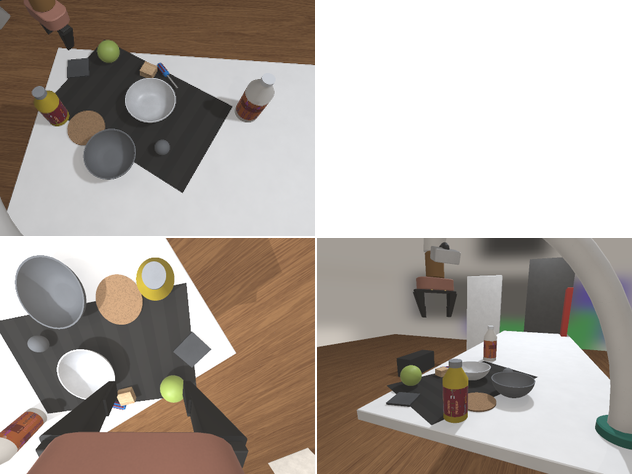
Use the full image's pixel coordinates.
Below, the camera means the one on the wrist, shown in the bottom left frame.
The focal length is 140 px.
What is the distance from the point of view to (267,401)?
1.22 metres

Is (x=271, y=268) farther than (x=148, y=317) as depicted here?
Yes

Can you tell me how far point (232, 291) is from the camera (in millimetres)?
909

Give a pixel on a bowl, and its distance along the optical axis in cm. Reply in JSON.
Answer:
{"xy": [83, 372], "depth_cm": 37.9}

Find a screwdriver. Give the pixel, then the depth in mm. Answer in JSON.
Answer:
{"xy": [119, 406], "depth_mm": 401}

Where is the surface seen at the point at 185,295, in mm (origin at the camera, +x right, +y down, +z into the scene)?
(60, -132, 308)

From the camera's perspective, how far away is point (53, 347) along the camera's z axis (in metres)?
0.36

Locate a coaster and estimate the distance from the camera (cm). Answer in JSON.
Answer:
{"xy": [119, 299], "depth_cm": 31.1}

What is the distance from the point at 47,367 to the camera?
0.38 metres

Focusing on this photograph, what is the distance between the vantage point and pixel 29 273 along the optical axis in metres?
0.27

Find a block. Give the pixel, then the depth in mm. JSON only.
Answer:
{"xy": [126, 396], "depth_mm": 380}

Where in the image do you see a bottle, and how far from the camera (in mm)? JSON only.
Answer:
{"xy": [155, 278], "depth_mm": 176}

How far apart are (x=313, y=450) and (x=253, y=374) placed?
116.5cm

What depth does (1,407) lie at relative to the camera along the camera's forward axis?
438 mm

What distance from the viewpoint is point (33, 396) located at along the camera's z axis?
419 mm

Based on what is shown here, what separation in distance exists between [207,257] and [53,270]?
2.825ft

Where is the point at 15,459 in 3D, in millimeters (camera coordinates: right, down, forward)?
(-525, 384, 528)

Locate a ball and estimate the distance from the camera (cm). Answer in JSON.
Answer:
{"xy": [172, 388], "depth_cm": 32.5}

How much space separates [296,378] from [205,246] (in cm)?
119.4

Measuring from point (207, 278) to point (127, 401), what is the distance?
87.8 centimetres

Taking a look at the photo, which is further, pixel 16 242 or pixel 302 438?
pixel 302 438

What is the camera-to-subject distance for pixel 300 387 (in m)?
1.16

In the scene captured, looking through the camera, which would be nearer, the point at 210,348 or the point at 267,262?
the point at 210,348
